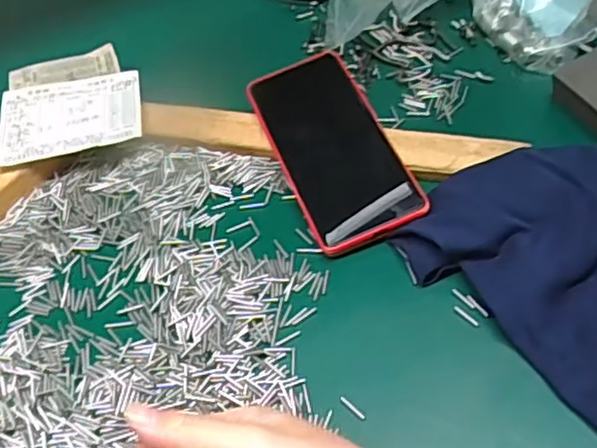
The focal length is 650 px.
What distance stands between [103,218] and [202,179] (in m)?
0.077

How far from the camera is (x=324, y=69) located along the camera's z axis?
495 millimetres

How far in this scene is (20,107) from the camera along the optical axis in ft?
1.674

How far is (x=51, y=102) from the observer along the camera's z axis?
0.514 meters

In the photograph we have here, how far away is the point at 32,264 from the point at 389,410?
0.261 m

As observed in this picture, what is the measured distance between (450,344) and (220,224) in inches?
6.96

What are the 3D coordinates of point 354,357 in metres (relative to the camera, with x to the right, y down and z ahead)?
(0.033, 0.078, 0.379)

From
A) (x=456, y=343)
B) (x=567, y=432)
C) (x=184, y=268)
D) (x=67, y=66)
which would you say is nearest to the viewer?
(x=567, y=432)

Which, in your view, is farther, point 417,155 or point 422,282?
point 417,155

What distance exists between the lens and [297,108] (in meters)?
0.476

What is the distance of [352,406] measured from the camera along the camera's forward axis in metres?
0.361

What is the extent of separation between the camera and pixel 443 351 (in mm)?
375

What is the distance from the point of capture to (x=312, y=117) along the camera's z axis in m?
0.470

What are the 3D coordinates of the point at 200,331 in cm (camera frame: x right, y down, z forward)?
(-6.0, 6.6, 39.6)

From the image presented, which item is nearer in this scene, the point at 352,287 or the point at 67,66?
the point at 352,287

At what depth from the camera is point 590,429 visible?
0.330 m

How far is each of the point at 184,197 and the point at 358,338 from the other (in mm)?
168

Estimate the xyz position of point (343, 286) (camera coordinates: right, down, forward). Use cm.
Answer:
(2.9, 3.9, 41.1)

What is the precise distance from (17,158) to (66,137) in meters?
0.038

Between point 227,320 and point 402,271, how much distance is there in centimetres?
11.5

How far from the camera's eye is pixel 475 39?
0.549m

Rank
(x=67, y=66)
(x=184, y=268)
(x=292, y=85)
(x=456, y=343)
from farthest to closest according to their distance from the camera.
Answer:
(x=67, y=66), (x=292, y=85), (x=184, y=268), (x=456, y=343)

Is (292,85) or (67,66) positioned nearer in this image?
(292,85)
